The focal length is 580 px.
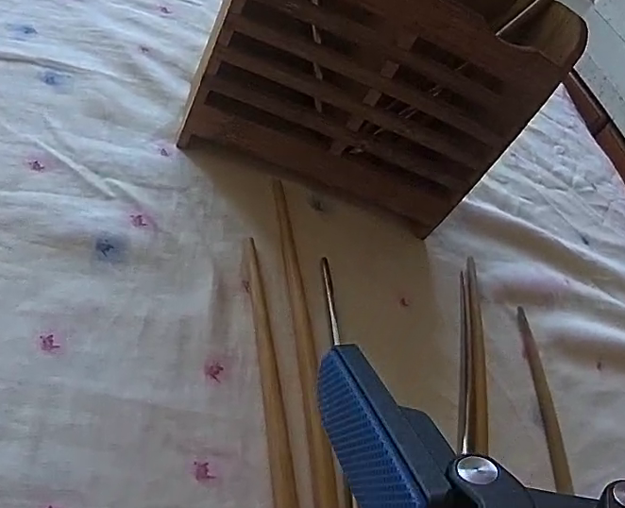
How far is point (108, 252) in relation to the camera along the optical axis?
0.204 meters

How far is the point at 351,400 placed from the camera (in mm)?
106

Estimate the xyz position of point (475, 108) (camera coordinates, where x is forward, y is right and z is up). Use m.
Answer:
(0.249, 0.075, 0.062)

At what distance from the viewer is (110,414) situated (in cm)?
17.0

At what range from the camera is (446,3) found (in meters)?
0.209

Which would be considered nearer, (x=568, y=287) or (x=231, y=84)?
(x=231, y=84)

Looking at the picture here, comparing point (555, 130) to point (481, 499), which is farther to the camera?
point (555, 130)

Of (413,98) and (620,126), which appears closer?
(413,98)

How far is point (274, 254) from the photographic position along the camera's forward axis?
246 mm

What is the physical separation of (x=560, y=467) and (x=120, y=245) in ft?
0.764

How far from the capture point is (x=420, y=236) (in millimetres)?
305

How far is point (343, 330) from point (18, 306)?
12.8 cm

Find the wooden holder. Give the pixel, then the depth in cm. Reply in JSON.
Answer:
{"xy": [378, 75], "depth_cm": 23.4}

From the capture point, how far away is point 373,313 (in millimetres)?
256

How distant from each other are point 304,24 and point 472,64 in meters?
0.073

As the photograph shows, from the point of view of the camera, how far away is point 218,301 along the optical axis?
217 millimetres

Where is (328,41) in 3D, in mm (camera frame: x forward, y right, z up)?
(225, 9, 84)

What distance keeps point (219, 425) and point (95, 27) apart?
21.9 centimetres
